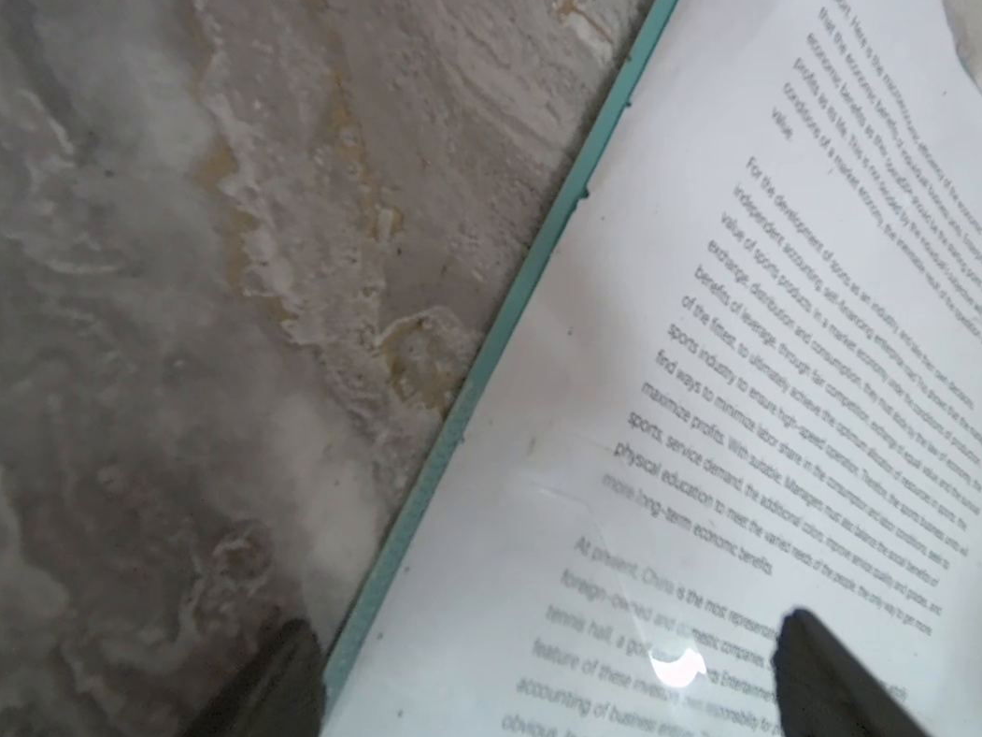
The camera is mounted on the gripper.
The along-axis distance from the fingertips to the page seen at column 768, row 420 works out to 60 mm.
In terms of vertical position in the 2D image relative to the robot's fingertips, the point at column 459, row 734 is further down.
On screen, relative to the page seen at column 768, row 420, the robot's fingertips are lower.
